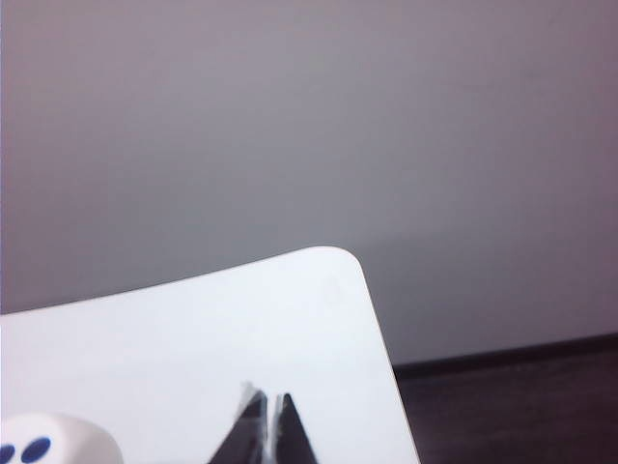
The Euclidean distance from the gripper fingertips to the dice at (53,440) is 22.2 centimeters.
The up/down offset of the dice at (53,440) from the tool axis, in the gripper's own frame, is 14.9 centimeters down.
